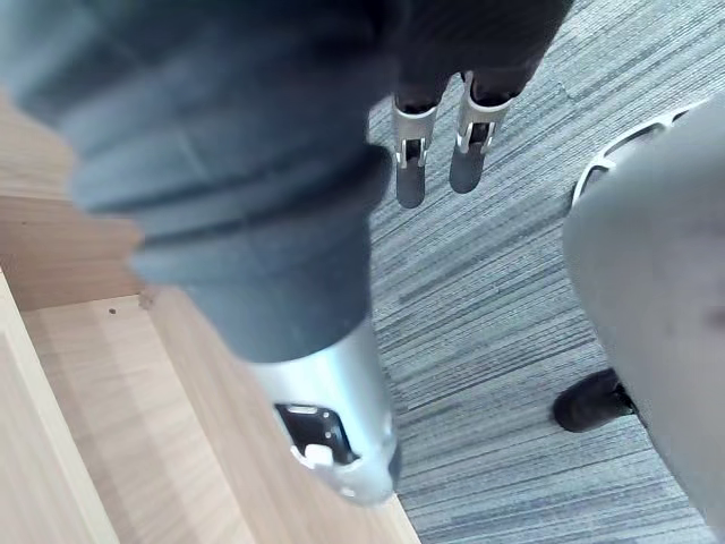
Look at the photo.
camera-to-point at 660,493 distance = 50 centimetres
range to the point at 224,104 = 4 centimetres
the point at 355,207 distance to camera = 6 centimetres
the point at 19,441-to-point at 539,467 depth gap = 24 centimetres
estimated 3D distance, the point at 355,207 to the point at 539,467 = 68 centimetres
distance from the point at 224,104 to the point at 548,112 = 59 centimetres
